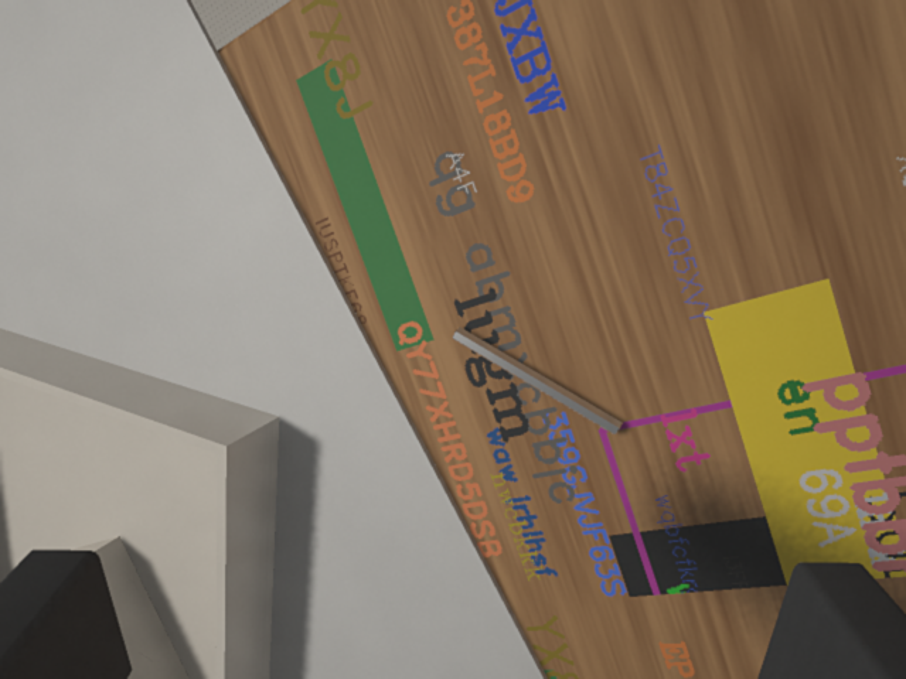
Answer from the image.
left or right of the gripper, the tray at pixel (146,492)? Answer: left
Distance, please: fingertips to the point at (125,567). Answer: 21.9 cm
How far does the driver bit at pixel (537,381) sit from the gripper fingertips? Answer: 8.7 cm
